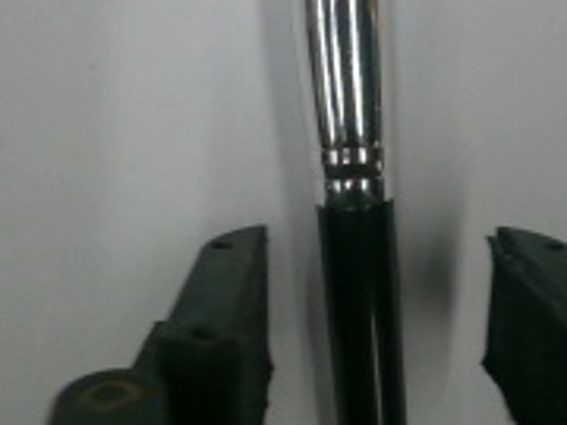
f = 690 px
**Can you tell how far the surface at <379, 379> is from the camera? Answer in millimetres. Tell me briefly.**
Approximately 103 mm.

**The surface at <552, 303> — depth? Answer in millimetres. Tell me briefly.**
76 mm from the camera.

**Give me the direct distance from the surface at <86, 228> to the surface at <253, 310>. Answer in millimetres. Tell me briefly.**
Straight line: 39 mm.

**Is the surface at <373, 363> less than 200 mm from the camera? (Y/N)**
Y

